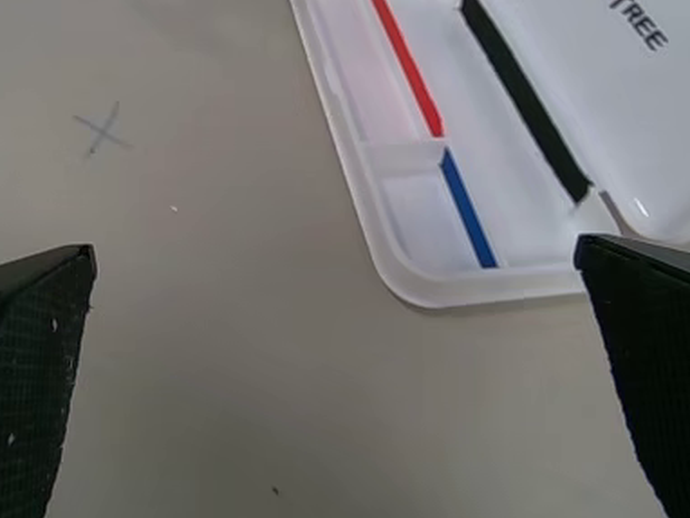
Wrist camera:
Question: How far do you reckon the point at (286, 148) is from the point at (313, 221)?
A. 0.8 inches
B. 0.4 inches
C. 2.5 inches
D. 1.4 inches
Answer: D.

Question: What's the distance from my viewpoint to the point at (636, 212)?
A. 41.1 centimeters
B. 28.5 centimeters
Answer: B.

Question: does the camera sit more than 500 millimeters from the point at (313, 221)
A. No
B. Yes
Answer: A.

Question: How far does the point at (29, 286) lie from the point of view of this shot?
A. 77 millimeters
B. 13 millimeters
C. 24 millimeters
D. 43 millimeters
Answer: A.

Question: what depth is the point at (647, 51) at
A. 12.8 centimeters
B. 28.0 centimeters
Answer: B.

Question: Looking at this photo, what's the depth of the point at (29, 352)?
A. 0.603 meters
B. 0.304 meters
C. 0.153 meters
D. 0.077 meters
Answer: D.

